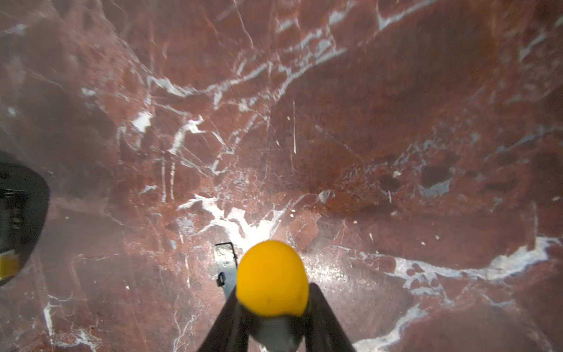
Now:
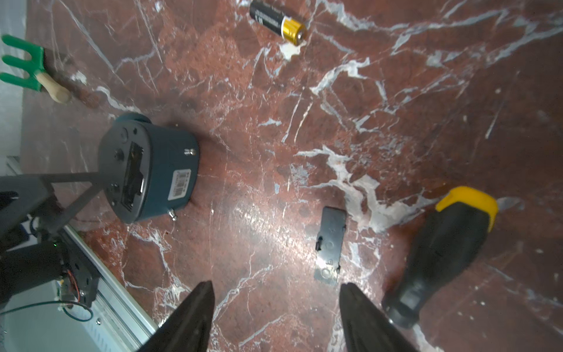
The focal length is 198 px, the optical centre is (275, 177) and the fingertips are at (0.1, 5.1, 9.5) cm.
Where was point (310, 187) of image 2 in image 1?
[198, 233]
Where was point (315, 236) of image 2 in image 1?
[217, 274]
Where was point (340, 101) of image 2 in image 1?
[194, 154]
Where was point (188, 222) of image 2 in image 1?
[109, 307]
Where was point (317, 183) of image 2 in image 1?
[202, 227]
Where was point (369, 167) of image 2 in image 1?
[233, 200]
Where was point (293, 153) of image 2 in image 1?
[175, 209]
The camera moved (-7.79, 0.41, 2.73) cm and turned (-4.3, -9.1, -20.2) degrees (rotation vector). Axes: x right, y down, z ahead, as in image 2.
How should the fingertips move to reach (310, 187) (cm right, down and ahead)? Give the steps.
In image 1: (198, 233)
Lens distortion: small
Corrected for the turn = (198, 233) rotated by (4.3, 9.1, 20.2) degrees = (222, 192)
Shift in x = 222 - 310 = -88 px
Pixels from centre = 222 - 275 = -53 px
Depth = (focal length * move right - pixels from centre * move ahead) / shift = (198 * (-7.79) - (-53) * 2.73) / (-88) = (-1542.42 - (-144.69)) / (-88) = -1397.73 / (-88) = 15.9 cm
Right of the camera = (x - centre x) * depth / focal length = (310 - 275) * 15.9 / 198 = 2.8 cm
Down from the camera = (y - centre y) * depth / focal length = (187 - 177) * 15.9 / 198 = 0.8 cm
From the fingertips = (right, down, depth) - fingertips = (2.8, 0.8, 15.9) - (0.1, 5.1, 9.5) = (2.7, -4.3, 6.4) cm
Between the fingers? no
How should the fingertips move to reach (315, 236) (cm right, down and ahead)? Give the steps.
In image 1: (217, 274)
Lens distortion: small
Corrected for the turn = (217, 274) rotated by (4.3, 9.1, 20.2) degrees = (226, 234)
Shift in x = 226 - 315 = -89 px
Pixels from centre = 226 - 275 = -49 px
Depth = (focal length * move right - pixels from centre * move ahead) / shift = (198 * (-7.79) - (-49) * 2.73) / (-89) = (-1542.42 - (-133.77)) / (-89) = -1408.65 / (-89) = 15.8 cm
Right of the camera: about 3.3 cm
Down from the camera: about 4.4 cm
From the fingertips = (right, down, depth) - fingertips = (3.3, 4.4, 15.8) - (0.1, 5.1, 9.5) = (3.2, -0.7, 6.3) cm
Between the fingers? no
